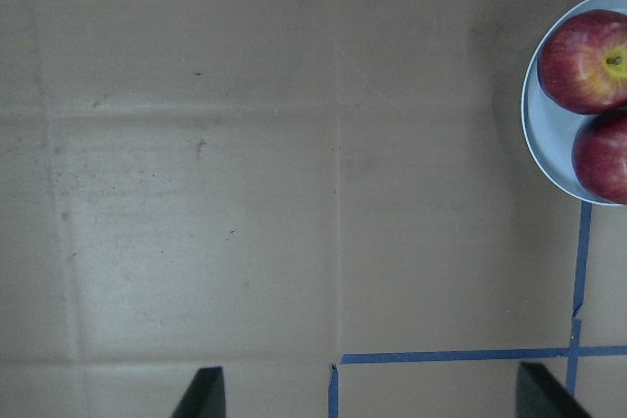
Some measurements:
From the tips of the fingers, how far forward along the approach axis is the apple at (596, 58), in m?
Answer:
Roughly 0.205 metres.
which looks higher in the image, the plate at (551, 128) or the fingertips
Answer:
In the image, the plate at (551, 128) appears higher than the fingertips.
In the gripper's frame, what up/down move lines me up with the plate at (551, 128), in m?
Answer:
You'd move 0.100 metres up.
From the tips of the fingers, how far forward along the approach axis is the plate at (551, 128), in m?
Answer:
Roughly 0.274 metres.
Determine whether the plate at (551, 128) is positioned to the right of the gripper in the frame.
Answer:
Yes.
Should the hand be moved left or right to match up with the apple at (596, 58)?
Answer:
I'm going with right.
